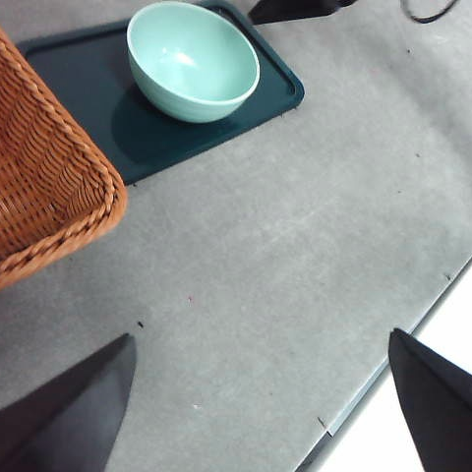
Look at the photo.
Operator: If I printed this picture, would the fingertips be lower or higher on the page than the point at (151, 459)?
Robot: higher
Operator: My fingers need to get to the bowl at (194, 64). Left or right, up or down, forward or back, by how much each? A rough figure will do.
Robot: 7 cm to the left; 8 cm up; 39 cm forward
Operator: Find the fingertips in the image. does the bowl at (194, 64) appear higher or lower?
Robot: higher
